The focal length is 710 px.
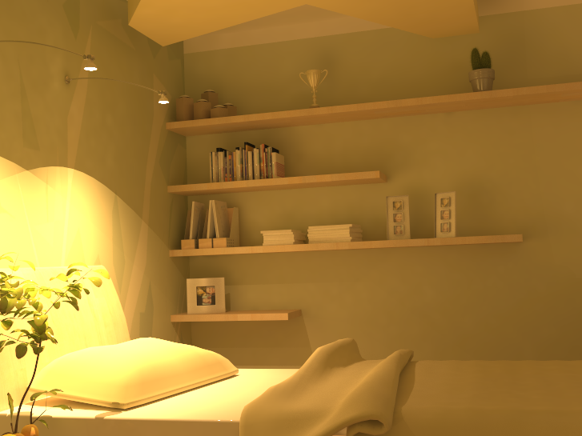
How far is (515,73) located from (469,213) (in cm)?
87

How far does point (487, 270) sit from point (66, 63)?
258 cm

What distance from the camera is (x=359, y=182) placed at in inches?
169

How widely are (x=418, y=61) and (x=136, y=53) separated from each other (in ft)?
5.55

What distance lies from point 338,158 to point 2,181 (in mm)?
2134

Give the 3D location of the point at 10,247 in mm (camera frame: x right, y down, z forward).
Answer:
(-1167, 123, 2960)

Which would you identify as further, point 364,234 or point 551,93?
point 364,234

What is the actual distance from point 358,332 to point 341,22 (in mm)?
1948

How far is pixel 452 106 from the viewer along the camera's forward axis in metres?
4.09

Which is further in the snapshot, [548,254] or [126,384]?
[548,254]

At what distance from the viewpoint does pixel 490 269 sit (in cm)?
416

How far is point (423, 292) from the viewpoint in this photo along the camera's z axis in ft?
14.0

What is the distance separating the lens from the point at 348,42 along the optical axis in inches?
176

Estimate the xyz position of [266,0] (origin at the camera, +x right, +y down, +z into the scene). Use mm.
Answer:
(-121, -1064, 3451)

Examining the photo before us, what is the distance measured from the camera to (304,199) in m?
4.49

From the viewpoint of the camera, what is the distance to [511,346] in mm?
4103

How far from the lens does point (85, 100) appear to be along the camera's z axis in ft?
11.7

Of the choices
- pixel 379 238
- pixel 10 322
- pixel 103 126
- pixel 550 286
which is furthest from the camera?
pixel 379 238

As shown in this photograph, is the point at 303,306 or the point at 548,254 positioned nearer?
the point at 548,254

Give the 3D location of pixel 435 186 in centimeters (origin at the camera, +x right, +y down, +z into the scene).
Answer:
(87, -19, 427)

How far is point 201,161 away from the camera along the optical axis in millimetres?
4694

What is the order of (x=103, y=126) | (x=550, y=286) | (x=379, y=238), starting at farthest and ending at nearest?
(x=379, y=238), (x=550, y=286), (x=103, y=126)

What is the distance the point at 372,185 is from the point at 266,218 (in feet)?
2.33
